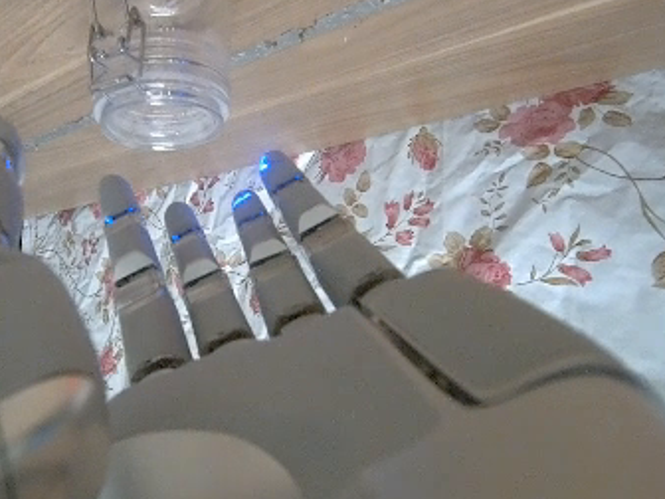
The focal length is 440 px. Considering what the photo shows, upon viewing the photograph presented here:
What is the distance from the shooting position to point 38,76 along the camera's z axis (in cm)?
31.1

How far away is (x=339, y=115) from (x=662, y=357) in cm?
33.4

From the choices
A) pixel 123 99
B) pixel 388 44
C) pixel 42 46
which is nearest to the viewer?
pixel 123 99

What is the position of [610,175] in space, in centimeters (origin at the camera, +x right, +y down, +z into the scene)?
(24.1, -6.3, 48.2)

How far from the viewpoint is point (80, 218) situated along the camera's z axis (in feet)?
2.510

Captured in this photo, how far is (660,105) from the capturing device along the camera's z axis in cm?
48.4

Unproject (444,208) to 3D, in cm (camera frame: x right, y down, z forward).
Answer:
(11.3, -4.1, 53.1)

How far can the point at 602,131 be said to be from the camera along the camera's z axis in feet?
1.615

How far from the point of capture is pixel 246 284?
2.042 ft

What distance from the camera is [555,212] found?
491 mm

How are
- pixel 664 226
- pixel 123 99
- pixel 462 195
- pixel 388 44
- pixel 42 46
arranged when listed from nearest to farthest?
pixel 123 99, pixel 42 46, pixel 388 44, pixel 664 226, pixel 462 195

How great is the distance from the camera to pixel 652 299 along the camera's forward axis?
1.492ft

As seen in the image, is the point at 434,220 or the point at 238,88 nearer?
the point at 238,88

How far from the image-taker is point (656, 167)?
0.473 meters

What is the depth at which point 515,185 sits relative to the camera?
509 millimetres

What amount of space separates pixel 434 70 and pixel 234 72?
177 millimetres

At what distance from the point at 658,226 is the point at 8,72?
1.824 feet

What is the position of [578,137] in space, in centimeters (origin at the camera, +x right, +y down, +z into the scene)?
(22.4, -10.0, 49.8)

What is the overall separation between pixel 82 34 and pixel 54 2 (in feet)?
0.110

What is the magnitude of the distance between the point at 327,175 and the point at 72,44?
357 mm

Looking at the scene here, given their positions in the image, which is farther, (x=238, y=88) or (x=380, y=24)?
(x=238, y=88)

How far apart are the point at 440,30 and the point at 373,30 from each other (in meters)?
0.052

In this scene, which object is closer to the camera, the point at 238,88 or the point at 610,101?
the point at 238,88
